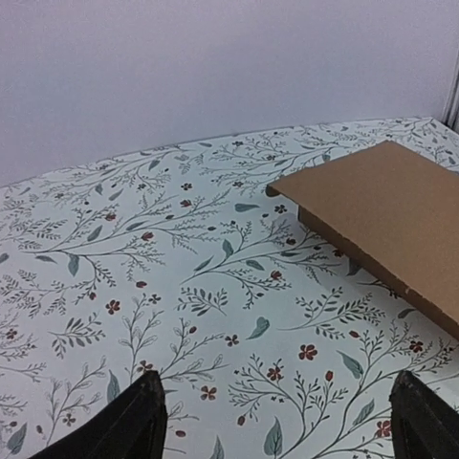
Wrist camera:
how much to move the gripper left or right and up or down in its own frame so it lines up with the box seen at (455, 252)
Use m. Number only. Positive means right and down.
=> (0.167, 0.053)
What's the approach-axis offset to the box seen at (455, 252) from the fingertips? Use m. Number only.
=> 0.177
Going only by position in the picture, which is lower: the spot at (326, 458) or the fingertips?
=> the spot at (326, 458)
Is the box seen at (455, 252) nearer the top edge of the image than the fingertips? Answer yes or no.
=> yes
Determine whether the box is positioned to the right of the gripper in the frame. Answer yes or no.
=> yes
